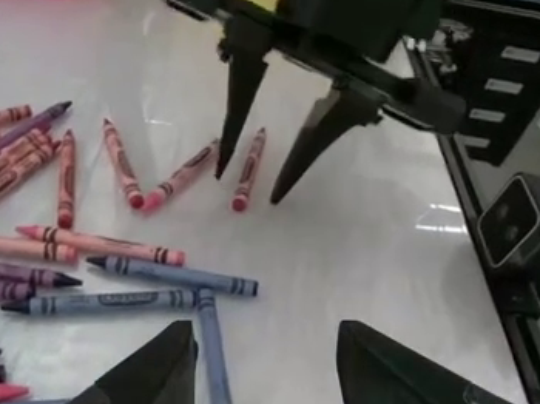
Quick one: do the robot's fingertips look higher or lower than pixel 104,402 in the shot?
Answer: Higher.
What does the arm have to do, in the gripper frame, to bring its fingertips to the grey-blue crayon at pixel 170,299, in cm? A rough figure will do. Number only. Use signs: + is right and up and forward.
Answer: -4, -5, 14
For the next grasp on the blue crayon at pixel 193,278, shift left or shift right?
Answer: left
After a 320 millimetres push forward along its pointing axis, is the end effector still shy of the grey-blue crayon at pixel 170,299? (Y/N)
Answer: N.
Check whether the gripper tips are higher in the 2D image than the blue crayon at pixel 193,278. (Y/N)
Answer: N.
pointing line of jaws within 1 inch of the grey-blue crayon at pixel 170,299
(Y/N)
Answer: N.
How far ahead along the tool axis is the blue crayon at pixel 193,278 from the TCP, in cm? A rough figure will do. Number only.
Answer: 16
